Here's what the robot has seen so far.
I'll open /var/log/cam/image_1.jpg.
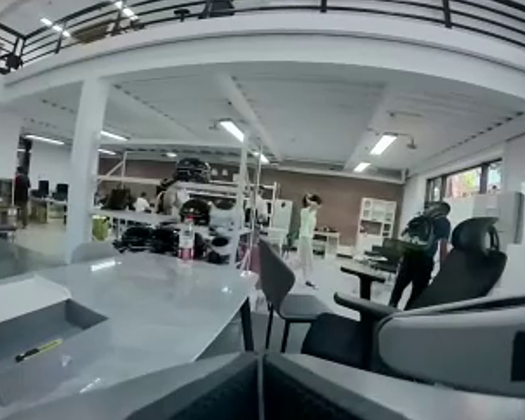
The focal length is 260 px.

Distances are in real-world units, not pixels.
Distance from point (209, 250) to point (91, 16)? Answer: 153.4 inches
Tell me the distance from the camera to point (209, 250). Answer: 104.6 inches
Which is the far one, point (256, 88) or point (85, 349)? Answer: point (256, 88)
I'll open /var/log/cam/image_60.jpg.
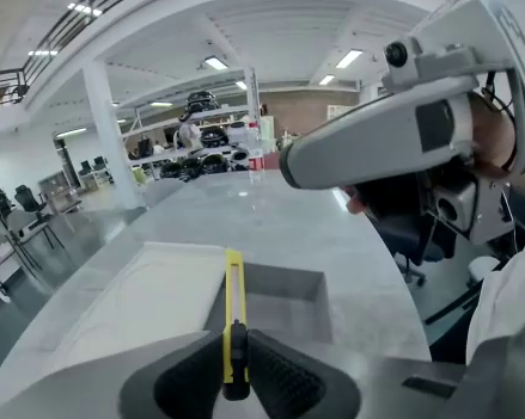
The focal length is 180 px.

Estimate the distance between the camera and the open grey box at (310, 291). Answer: 8.9 inches
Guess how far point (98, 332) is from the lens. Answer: 4.2 inches
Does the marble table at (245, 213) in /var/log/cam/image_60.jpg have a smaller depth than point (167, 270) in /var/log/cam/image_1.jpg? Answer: yes
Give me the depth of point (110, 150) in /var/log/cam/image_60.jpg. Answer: 81.5 inches
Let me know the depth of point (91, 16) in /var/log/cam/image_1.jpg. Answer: 118.3 inches
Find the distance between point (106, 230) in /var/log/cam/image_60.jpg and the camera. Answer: 78.4 inches
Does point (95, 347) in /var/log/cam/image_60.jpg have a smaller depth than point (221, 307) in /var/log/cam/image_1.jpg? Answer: yes
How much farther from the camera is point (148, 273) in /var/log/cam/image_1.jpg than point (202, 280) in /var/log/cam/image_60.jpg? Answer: 28.8 inches
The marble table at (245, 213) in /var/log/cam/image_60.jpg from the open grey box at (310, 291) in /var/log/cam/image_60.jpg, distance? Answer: 12.3 inches
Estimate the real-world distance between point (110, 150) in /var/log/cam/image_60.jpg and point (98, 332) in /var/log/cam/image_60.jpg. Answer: 117.4 inches
